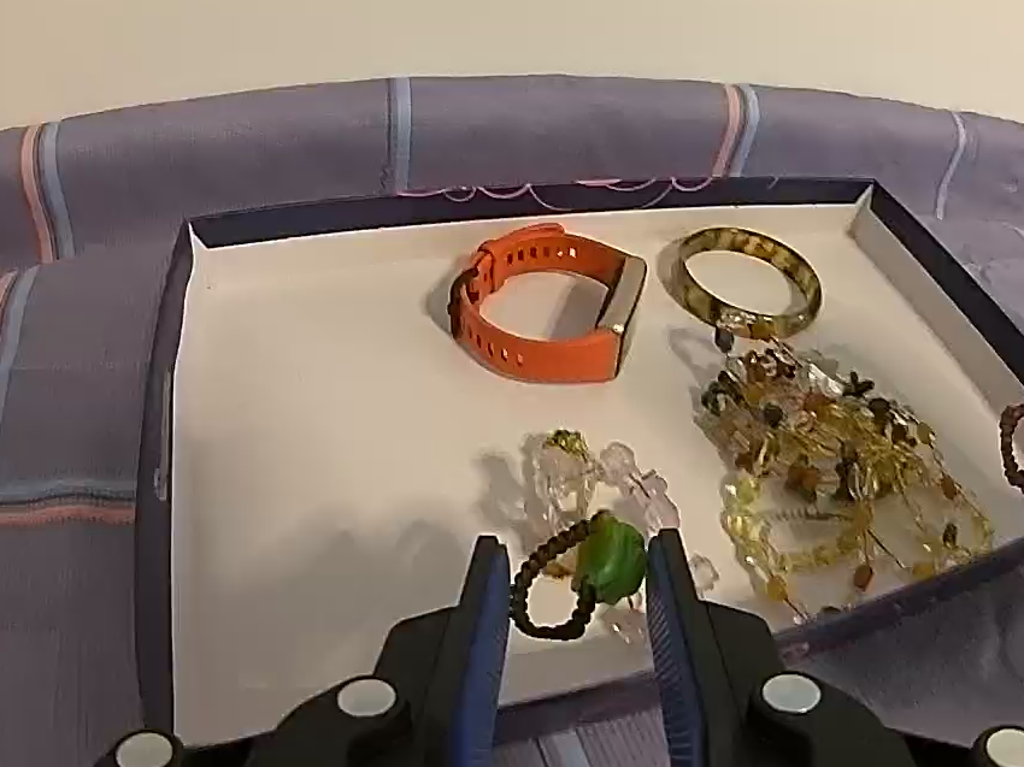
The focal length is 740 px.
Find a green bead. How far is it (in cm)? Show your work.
Pixel: (610, 561)
Edges: (595, 596), (631, 525)
Apparent size = √((631 - 595)² + (596 - 525)²) = 80 px
Physical size ≈ 1.4 cm
Distance from the camera = focal length × physical size / apparent size = 740 × 1.4 / 80 = 12.9 cm
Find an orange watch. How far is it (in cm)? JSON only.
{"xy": [582, 360], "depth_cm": 23.0}
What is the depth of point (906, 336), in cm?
28.5
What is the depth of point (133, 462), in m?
0.191
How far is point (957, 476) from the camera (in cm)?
23.4
